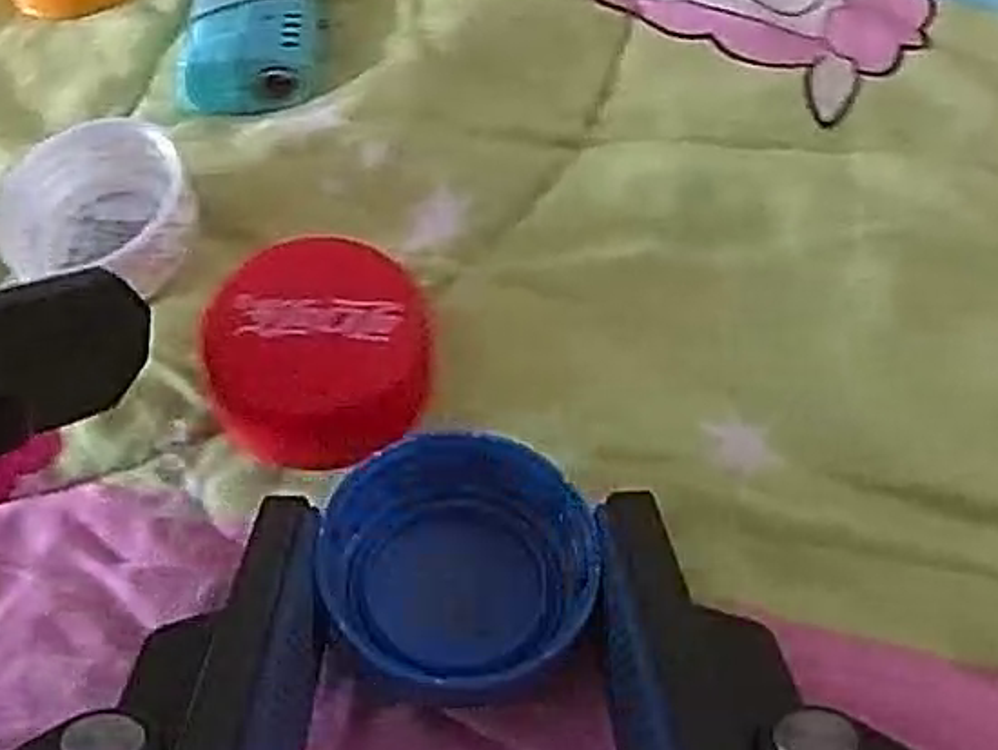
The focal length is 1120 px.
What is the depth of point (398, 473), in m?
0.123
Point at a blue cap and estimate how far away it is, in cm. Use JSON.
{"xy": [459, 547], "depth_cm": 12.0}
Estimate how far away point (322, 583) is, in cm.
11.3
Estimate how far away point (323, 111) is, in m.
0.174
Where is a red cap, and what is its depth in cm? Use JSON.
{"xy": [318, 344], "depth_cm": 13.8}
